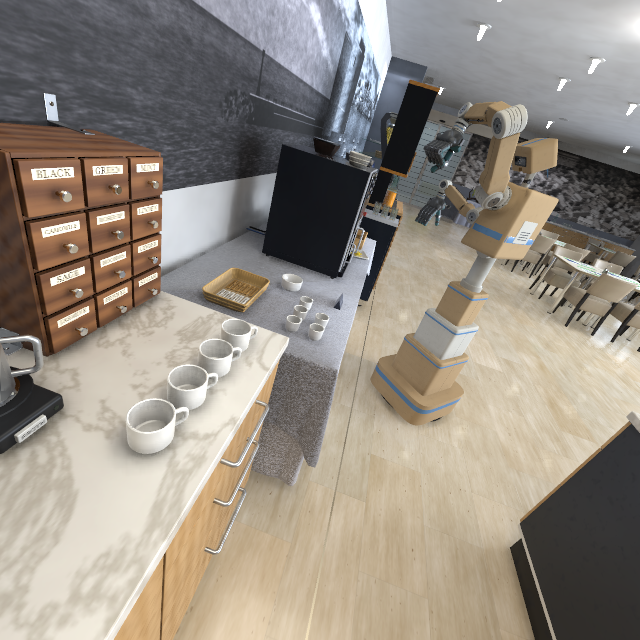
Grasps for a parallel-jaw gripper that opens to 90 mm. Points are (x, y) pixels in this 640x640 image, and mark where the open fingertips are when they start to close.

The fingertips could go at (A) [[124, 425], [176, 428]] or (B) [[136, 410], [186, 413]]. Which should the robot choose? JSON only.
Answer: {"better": "A", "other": "finger_hits_object"}

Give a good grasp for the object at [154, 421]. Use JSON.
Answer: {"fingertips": [[124, 423], [177, 427]]}

